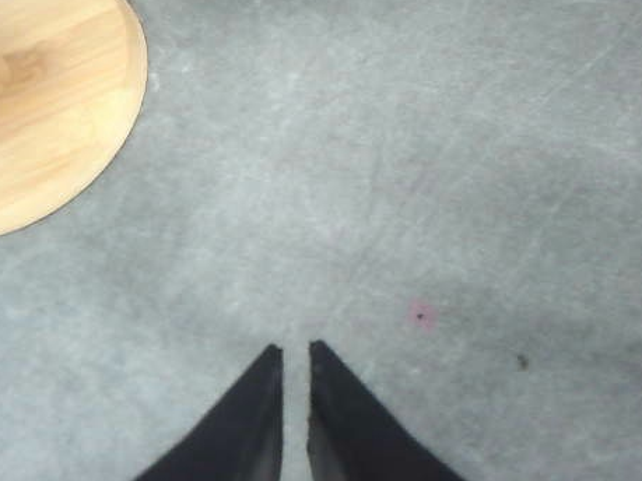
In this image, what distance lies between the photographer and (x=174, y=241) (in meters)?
0.258

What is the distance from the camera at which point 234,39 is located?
288 millimetres

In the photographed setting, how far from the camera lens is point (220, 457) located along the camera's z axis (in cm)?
8.3

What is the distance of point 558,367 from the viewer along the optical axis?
220 mm

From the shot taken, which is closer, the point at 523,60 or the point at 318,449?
the point at 318,449

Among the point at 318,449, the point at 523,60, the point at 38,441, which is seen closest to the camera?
the point at 318,449

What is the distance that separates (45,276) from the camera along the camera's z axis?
0.860ft

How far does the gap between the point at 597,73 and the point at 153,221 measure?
0.622 ft

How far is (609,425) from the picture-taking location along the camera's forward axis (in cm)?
21.2

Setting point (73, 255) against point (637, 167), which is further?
point (73, 255)

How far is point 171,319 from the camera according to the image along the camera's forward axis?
9.73 inches

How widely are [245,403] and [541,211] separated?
17.3cm

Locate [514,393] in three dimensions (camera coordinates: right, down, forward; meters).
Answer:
(0.065, 0.052, 0.220)

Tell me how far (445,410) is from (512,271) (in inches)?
2.17

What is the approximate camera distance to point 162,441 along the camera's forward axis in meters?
0.232

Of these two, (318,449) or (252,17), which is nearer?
(318,449)

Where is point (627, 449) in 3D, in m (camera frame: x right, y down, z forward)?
(0.097, 0.066, 0.209)

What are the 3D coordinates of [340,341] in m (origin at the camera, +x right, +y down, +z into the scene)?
(0.007, 0.037, 0.234)

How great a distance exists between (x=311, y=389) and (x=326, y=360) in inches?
0.44

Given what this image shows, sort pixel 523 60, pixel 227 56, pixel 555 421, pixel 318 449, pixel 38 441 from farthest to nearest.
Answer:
pixel 227 56 → pixel 523 60 → pixel 38 441 → pixel 555 421 → pixel 318 449

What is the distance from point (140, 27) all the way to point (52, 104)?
5.4 centimetres

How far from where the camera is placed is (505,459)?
21.3 cm

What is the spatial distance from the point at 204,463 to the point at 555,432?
164mm
